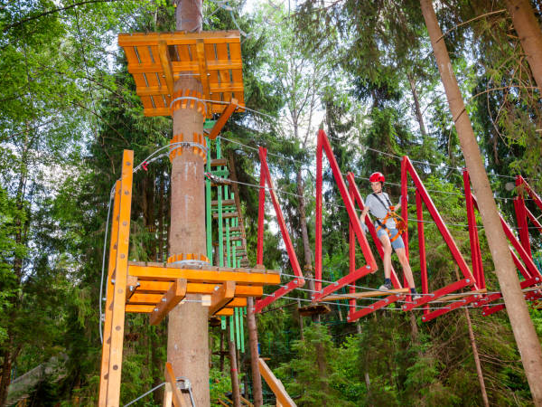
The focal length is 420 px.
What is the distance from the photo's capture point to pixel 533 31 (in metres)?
5.66

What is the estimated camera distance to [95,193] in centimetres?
1365

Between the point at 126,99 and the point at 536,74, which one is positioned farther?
the point at 126,99

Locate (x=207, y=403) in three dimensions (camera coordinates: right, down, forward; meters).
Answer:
(-0.61, 1.92, 4.00)

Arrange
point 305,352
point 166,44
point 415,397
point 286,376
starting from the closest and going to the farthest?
1. point 166,44
2. point 415,397
3. point 305,352
4. point 286,376

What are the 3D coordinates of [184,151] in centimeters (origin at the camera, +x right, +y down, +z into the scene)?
(-102, -61, 492)

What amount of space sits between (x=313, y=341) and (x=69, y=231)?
10485 millimetres

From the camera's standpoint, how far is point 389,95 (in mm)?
15603

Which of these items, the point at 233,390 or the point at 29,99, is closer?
the point at 29,99

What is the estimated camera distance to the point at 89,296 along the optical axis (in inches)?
442

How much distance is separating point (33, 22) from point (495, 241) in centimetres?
1140

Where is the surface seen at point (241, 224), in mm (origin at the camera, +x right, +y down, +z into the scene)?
(-730, 527, 10366)

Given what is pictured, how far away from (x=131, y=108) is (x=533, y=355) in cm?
1174

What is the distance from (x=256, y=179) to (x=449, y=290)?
393 inches

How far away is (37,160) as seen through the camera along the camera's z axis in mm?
17307

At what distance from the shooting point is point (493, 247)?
5.01 metres

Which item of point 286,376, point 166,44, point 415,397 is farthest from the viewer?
point 286,376

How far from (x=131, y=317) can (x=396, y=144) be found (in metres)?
10.4

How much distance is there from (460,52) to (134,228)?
9743 millimetres

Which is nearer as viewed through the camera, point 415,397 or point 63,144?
point 415,397

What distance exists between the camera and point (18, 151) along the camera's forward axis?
1676 cm

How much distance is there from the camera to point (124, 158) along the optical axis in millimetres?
3862

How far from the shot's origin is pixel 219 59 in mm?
5409
